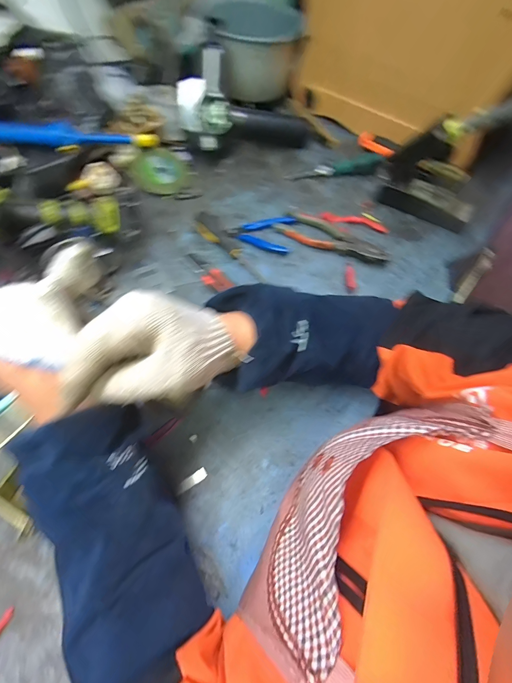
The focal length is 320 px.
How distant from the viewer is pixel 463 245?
1.810 feet

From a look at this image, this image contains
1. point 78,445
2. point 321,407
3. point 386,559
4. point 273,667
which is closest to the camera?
point 386,559

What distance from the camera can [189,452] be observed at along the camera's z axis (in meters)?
0.408

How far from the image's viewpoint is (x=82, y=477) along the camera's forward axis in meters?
0.249

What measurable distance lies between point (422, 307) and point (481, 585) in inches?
9.65

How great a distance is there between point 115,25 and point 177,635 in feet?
3.052

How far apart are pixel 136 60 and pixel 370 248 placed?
0.626 metres

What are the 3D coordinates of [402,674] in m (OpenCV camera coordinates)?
(0.058, 0.132, 0.128)

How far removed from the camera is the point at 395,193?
570 mm

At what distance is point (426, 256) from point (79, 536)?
1.937 ft

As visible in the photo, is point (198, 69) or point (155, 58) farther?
point (155, 58)

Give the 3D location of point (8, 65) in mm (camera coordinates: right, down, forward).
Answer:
(-402, -447, 523)

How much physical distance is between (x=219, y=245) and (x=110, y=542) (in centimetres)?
44.2

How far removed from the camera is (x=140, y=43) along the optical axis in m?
0.649

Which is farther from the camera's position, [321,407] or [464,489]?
[321,407]

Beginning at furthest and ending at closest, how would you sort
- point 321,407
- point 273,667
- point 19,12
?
1. point 19,12
2. point 321,407
3. point 273,667

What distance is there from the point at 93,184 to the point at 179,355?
47.2 centimetres

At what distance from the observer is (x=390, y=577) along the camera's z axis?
0.156 metres

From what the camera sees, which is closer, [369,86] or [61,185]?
[61,185]

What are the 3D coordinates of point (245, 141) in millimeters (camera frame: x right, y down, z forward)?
(-22, -405, 653)

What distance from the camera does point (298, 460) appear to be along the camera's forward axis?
0.401 metres

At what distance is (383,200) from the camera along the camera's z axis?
0.592 metres

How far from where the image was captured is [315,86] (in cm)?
76.8
